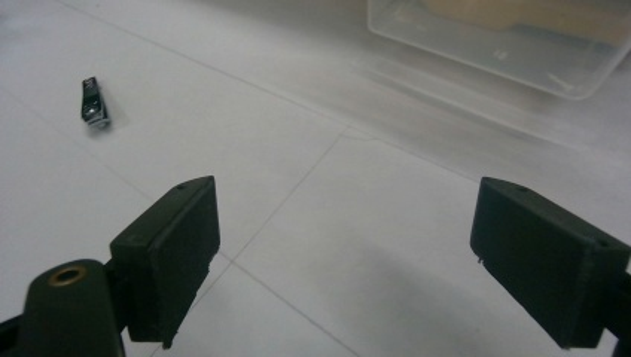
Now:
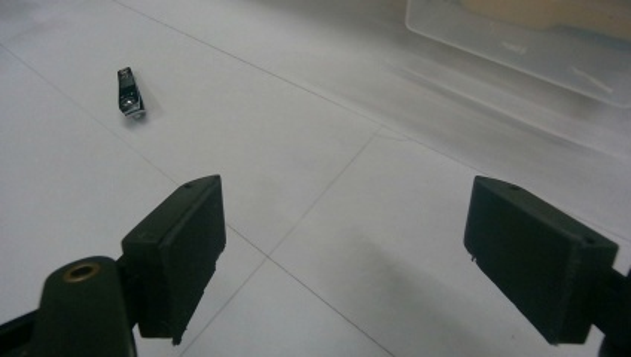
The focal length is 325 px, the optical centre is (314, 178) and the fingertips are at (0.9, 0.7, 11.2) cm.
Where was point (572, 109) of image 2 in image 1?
[531, 104]
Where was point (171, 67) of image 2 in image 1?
[138, 76]
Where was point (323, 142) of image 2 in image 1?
[290, 144]
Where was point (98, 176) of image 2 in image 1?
[60, 187]
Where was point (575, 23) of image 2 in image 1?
[532, 22]
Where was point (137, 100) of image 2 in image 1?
[100, 109]
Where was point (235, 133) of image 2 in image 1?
[202, 138]
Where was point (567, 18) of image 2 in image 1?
[524, 18]
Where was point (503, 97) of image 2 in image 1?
[467, 95]
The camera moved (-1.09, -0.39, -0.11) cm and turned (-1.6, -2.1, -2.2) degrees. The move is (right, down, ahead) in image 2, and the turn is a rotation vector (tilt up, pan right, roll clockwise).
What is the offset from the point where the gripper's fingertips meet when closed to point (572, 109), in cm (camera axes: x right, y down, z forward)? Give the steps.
Match in image 1: (531, 104)
Lens distortion: small
Without the rotation = (531, 104) rotated by (1.6, 2.1, 2.2) degrees = (553, 101)
Disparity in x = 553 - 572 = -19 px
Pixels from centre = 553 - 314 = 239 px
Depth = (focal length · move right - pixels from centre · move ahead) / disparity = (325 · (-1.09) - 239 · (-0.11)) / (-19) = (-354.25 - (-26.29)) / (-19) = -327.96 / (-19) = 17.3 cm
Right of the camera ≈ 13.9 cm
Down from the camera ≈ -3.7 cm
Offset = (right, down, depth) - fingertips = (13.9, -3.7, 17.3) - (0.9, 0.7, 11.2) = (13.0, -4.4, 6.1) cm
Would the fingertips close on that exact spot? no
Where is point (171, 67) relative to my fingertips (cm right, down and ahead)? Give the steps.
Match in image 1: (138, 76)
Lens distortion: small, but there's too little parallax to triangulate reliably
Depth by eye ≈ 22.7 cm
Right of the camera = (x - centre x) · depth / focal length = (171 - 314) · 22.7 / 325 = -10.0 cm
Down from the camera = (y - centre y) · depth / focal length = (67 - 178) · 22.7 / 325 = -7.8 cm
Offset = (right, down, depth) - fingertips = (-10.0, -7.8, 22.7) - (0.9, 0.7, 11.2) = (-10.9, -8.5, 11.5) cm
Would the fingertips close on that exact spot? no
